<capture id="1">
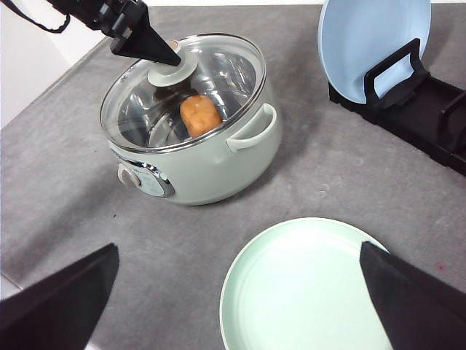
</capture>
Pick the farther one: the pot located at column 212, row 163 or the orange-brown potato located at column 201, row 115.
My answer is the orange-brown potato.

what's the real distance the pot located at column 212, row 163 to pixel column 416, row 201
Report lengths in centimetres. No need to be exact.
approx 26 cm

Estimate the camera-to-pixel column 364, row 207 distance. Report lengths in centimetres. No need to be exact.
The depth is 42 cm.

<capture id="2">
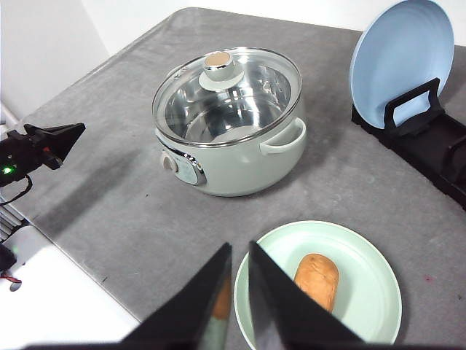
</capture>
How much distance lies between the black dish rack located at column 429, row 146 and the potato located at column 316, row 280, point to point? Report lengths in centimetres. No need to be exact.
roughly 31 cm

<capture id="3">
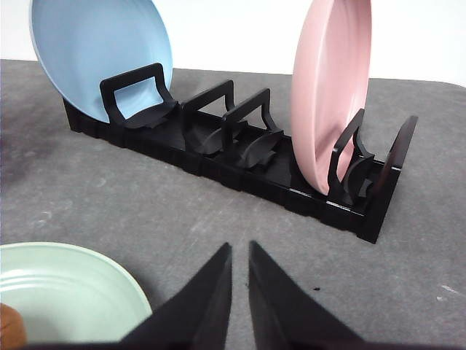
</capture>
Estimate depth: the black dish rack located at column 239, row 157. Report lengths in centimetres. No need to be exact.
The depth is 35 cm.

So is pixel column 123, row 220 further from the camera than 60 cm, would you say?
no

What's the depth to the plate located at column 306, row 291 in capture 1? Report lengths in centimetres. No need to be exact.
Roughly 37 cm from the viewpoint.

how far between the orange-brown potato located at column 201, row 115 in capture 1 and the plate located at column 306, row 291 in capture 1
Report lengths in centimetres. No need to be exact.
About 27 cm.

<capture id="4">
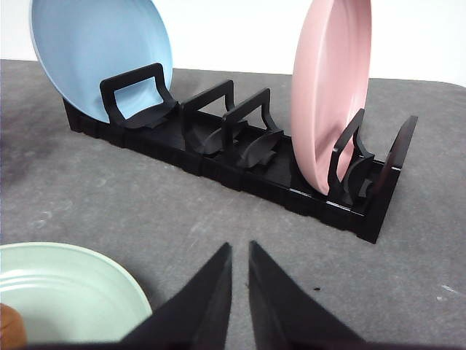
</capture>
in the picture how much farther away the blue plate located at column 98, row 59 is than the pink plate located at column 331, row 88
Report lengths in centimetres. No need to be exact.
By about 7 cm.

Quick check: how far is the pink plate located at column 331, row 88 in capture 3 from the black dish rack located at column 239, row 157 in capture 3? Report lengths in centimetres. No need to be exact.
Roughly 12 cm in a straight line.

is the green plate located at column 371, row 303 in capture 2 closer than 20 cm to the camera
no

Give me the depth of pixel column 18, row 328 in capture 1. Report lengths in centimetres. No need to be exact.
I'd say 7 cm.

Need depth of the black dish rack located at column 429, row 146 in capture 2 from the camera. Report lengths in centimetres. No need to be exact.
That's 54 cm.

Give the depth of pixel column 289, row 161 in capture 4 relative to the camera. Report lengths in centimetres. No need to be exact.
I'd say 40 cm.

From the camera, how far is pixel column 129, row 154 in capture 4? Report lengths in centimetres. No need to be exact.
I'd say 40 cm.

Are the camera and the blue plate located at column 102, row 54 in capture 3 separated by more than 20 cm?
yes

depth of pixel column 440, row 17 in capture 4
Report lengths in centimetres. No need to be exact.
That's 62 cm.

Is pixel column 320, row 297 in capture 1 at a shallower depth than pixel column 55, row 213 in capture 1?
yes

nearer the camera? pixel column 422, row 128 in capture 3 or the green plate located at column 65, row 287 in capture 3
Looks like the green plate located at column 65, row 287 in capture 3.

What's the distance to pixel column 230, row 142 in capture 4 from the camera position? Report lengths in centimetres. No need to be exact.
That's 35 cm.

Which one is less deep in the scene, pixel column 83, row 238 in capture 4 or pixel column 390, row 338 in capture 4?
Pixel column 390, row 338 in capture 4 is nearer.

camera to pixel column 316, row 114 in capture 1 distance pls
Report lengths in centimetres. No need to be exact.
Depth: 54 cm.

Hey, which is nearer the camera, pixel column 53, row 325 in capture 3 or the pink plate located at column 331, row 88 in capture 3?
The closer one is pixel column 53, row 325 in capture 3.

